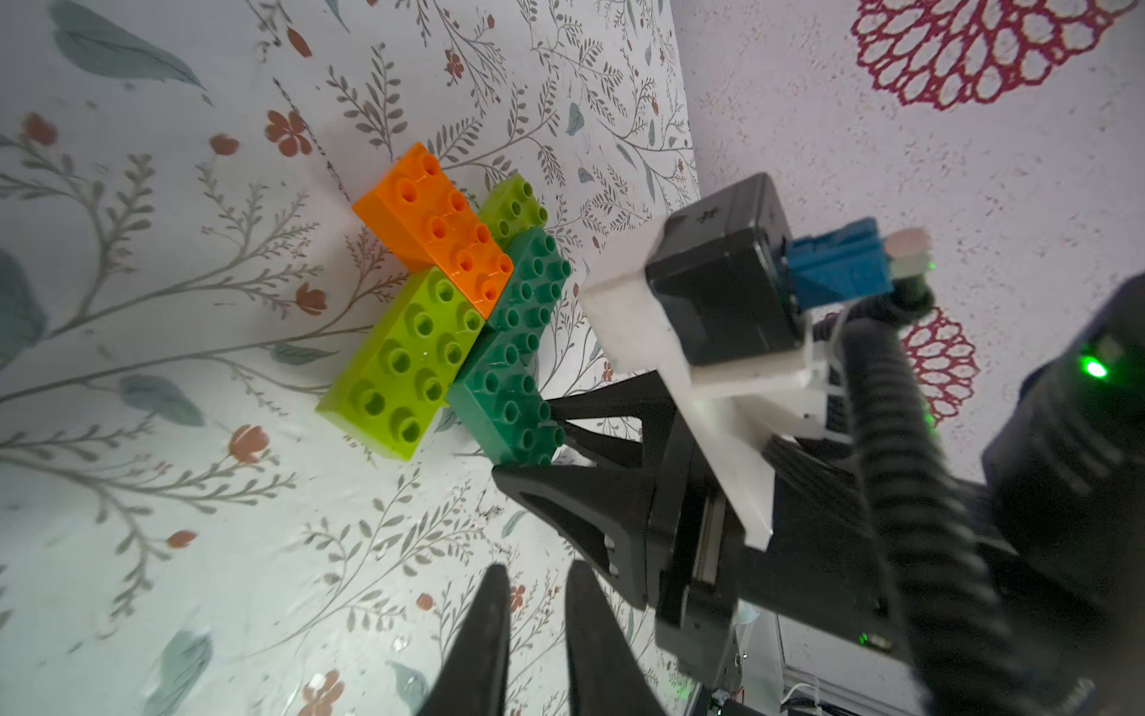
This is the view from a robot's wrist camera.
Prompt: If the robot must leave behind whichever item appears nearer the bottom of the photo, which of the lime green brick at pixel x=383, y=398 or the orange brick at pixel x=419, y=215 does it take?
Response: the orange brick

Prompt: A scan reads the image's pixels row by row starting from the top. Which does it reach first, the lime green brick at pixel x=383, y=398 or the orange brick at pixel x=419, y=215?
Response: the orange brick

